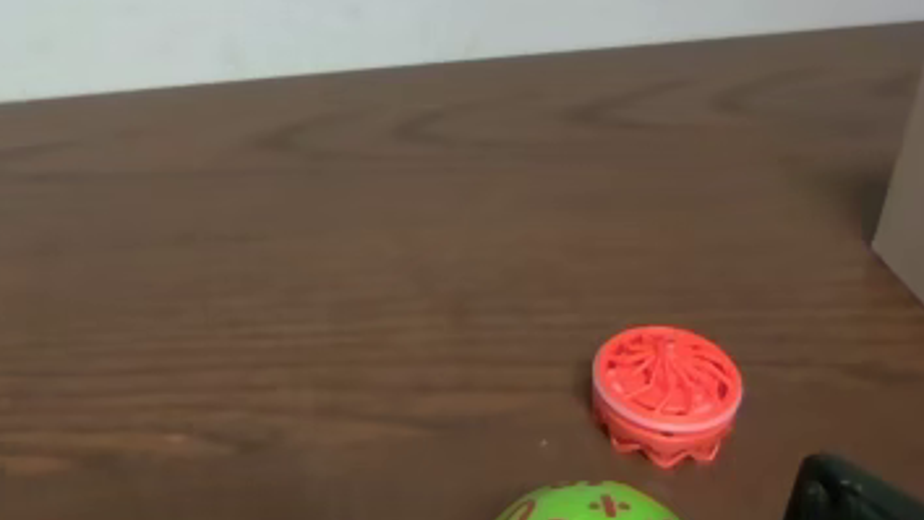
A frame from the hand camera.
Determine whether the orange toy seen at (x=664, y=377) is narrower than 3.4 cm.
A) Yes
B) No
B
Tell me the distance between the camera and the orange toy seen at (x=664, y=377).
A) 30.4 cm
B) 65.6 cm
A
